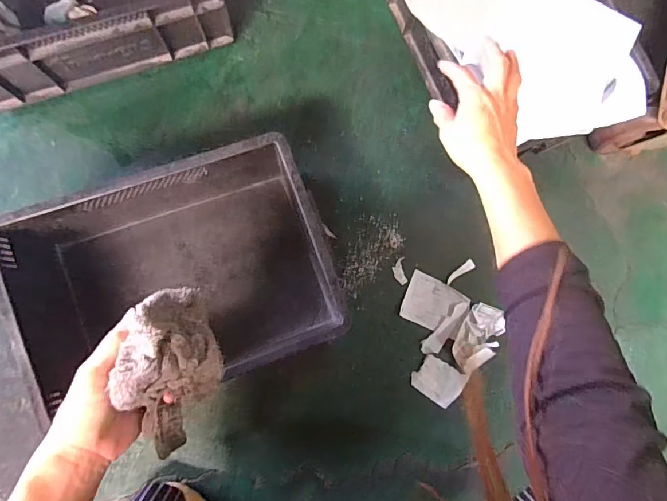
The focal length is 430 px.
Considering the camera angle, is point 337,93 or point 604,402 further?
point 337,93

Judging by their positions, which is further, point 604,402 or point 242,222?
point 242,222

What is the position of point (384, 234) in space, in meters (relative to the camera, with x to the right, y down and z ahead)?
(0.077, -0.022, 0.625)

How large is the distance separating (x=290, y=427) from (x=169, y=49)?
0.538 metres

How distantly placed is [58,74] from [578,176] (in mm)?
741

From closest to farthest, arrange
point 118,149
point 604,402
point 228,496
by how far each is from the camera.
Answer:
point 604,402, point 228,496, point 118,149

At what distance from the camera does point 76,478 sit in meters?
0.333

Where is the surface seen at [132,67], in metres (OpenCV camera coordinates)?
(-0.267, -0.245, 0.631)

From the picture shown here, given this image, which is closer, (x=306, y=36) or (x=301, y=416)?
(x=301, y=416)

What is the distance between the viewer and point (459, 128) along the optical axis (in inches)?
15.74

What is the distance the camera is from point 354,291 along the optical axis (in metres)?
0.612

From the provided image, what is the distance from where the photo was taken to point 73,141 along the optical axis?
63.5 centimetres

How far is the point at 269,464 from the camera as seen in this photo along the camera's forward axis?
581 mm

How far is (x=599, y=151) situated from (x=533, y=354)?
1.534ft

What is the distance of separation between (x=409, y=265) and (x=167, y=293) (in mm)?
349

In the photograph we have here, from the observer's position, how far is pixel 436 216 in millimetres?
630

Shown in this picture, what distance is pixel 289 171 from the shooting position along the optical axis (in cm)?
51.5

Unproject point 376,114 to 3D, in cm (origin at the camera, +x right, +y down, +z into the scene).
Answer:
(6.8, -20.0, 65.1)

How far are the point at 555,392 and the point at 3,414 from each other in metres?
0.644

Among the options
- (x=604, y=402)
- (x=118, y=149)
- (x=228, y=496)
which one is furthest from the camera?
(x=118, y=149)

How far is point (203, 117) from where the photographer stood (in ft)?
2.108

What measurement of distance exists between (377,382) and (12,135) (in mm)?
592

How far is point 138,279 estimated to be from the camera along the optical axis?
59.8cm
